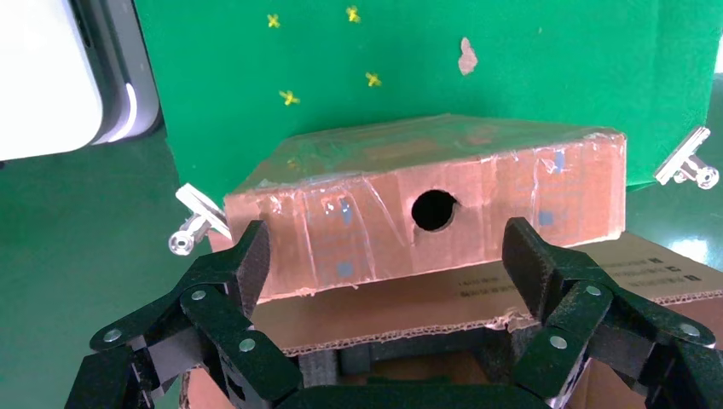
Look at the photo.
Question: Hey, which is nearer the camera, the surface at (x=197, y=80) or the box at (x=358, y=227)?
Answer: The box at (x=358, y=227), I think.

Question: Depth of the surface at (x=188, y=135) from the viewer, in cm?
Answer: 36.9 cm from the camera.

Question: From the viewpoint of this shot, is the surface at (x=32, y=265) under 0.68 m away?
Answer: yep

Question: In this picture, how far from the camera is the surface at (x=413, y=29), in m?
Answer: About 0.348 m.

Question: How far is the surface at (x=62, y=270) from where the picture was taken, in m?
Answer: About 0.416 m.

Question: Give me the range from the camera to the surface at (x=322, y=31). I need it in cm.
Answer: Close to 34.6 cm.

